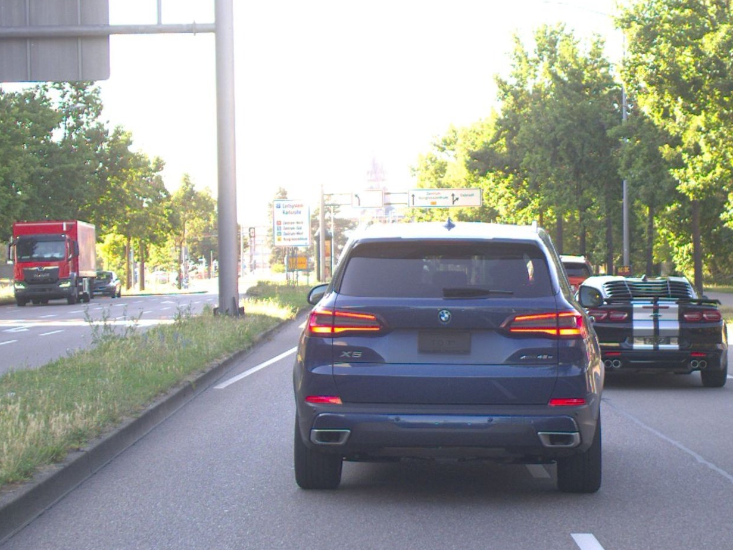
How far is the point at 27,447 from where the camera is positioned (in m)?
12.0

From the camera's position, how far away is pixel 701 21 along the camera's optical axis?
43.2 metres

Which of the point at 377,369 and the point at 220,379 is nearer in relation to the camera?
the point at 377,369

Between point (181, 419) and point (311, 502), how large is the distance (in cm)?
616

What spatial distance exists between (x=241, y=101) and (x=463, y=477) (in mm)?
29347

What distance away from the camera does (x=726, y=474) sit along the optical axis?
48.0 feet

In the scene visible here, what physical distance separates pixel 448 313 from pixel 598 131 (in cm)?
5997

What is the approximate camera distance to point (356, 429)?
11795 mm

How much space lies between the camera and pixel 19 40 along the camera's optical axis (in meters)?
41.6

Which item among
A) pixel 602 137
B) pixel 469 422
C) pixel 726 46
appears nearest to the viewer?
pixel 469 422

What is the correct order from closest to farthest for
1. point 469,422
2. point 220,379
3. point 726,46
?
1. point 469,422
2. point 220,379
3. point 726,46

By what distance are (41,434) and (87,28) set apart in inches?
1123

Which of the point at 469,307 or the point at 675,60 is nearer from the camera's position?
the point at 469,307

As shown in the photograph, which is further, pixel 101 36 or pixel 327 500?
pixel 101 36

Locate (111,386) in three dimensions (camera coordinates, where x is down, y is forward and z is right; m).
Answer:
(1.06, 19.68, -2.46)

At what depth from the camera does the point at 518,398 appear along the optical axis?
1177 centimetres

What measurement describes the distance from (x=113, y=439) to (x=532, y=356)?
4237mm

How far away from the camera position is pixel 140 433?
15.9 meters

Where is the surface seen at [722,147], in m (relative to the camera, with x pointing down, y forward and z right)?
(-2.82, 45.32, 7.93)

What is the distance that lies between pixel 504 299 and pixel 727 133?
32.9m

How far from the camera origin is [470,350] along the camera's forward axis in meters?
11.8

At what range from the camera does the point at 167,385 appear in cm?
2015

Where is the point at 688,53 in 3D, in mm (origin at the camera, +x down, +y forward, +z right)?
(-4542, 42152, 6660)
